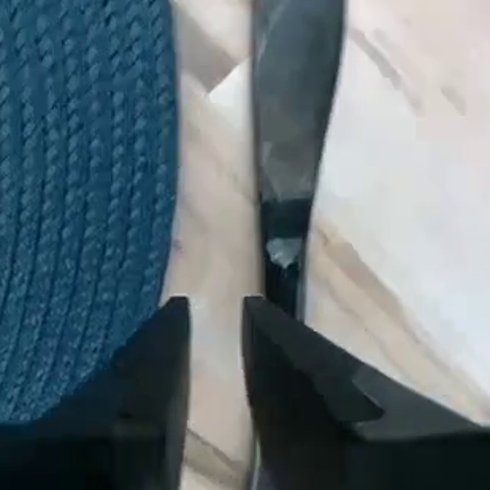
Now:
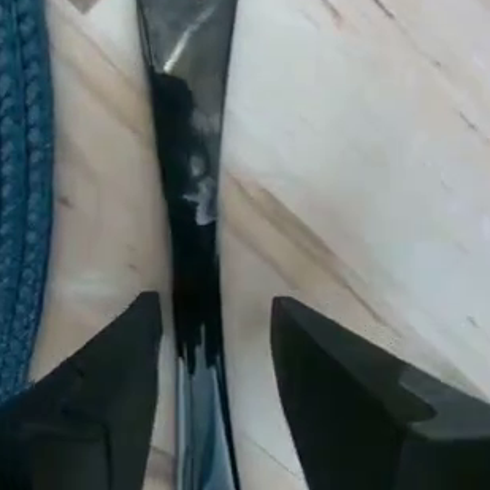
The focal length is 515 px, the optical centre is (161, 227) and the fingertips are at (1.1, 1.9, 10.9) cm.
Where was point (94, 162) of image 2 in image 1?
[206, 213]
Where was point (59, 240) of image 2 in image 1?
[171, 279]
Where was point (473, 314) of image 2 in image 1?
out of view
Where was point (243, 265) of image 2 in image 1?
[324, 313]
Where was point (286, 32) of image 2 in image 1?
[373, 114]
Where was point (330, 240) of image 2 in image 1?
[402, 295]
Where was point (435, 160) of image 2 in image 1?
out of view
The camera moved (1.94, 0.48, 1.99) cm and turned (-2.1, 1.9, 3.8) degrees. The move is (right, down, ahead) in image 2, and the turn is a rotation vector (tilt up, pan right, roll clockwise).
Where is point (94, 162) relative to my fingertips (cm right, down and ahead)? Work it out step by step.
In image 1: (206, 213)
Lens distortion: small
Without the rotation = (206, 213) rotated by (2.1, -1.9, -3.8) degrees = (187, 192)
Shift in x = 187 − 94 = 93 px
Pixels from centre = 187 − 161 = 26 px
Depth = (focal length × move right − pixels from centre × move ahead) / shift = (515 × 1.94 − 26 × 1.99) / 93 = (999.1 − 51.74) / 93 = 947.36 / 93 = 10.2 cm
Right of the camera = (x − centre x) × depth / focal length = (94 − 161) × 10.2 / 515 = -1.3 cm
Down from the camera = (y − centre y) × depth / focal length = (162 − 227) × 10.2 / 515 = -1.3 cm
From the fingertips = (right, down, depth) − fingertips = (-1.3, -1.3, 10.2) − (1.1, 1.9, 10.9) = (-2.4, -3.2, -0.7) cm
Between the fingers? no
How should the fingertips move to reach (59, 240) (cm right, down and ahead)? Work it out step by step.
In image 1: (171, 279)
Lens distortion: small
Without the rotation = (171, 279) rotated by (2.1, -1.9, -3.8) degrees = (157, 260)
Shift in x = 157 − 59 = 98 px
Pixels from centre = 157 − 161 = -4 px
Depth = (focal length × move right − pixels from centre × move ahead) / shift = (515 × 1.94 − (-4) × 1.99) / 98 = (999.1 − (-7.96)) / 98 = 1007.06 / 98 = 10.3 cm
Right of the camera = (x − centre x) × depth / focal length = (59 − 161) × 10.3 / 515 = -2.0 cm
Down from the camera = (y − centre y) × depth / focal length = (240 − 227) × 10.3 / 515 = 0.3 cm
From the fingertips = (right, down, depth) − fingertips = (-2.0, 0.3, 10.3) − (1.1, 1.9, 10.9) = (-3.1, -1.6, -0.6) cm
Between the fingers? maybe
